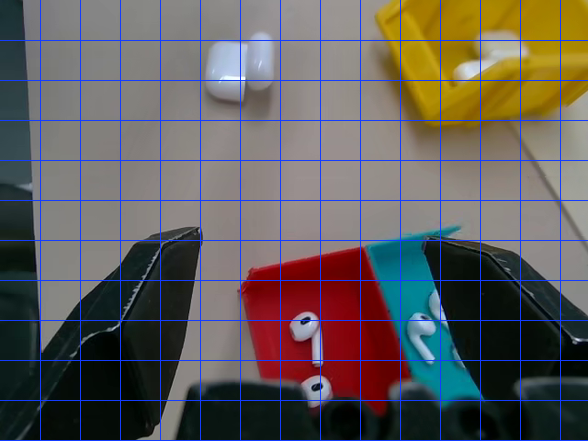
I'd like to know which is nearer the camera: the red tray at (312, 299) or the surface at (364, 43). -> The red tray at (312, 299)
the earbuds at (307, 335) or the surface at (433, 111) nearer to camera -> The earbuds at (307, 335)
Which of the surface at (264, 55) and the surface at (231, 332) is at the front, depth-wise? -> The surface at (231, 332)
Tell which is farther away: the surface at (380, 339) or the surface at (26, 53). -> The surface at (26, 53)
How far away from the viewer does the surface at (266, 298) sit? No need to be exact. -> 0.21 m
